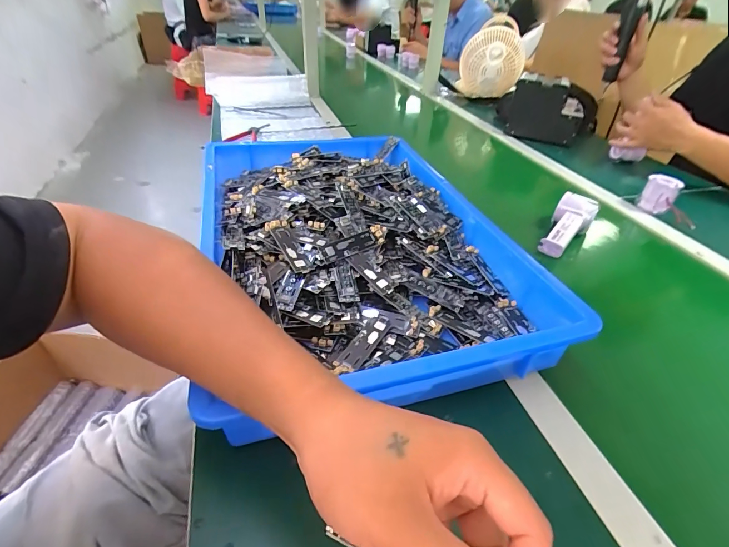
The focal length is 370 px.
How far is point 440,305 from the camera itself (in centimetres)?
44.6

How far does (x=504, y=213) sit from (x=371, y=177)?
100.8 centimetres

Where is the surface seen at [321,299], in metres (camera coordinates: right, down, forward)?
(-0.049, 0.029, 0.426)

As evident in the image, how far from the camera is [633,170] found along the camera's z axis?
3.075 feet

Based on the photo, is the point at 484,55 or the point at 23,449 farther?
the point at 484,55

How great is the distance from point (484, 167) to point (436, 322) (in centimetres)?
114.5

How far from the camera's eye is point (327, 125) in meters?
1.034

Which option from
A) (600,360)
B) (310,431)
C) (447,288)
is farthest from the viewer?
(600,360)

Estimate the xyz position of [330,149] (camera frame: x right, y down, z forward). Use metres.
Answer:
(-0.063, -0.228, 0.684)

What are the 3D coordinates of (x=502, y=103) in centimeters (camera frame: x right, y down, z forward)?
(44.4, -54.8, 120.2)

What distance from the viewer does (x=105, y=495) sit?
1.223ft

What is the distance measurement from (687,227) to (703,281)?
0.585m

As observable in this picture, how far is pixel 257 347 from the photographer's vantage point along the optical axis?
0.742 feet

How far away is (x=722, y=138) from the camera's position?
797 millimetres

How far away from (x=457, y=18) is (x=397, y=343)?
2.176 meters

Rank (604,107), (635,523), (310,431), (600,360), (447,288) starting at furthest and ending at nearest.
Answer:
(600,360), (604,107), (447,288), (635,523), (310,431)

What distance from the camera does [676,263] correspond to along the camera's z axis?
3.631ft

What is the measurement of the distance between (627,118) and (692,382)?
3.059 feet

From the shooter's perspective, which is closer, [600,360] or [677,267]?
[677,267]

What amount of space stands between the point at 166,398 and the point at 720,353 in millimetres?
1530

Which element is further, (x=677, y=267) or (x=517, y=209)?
(x=517, y=209)

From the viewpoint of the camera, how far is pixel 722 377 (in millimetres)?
1187

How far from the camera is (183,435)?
426 millimetres
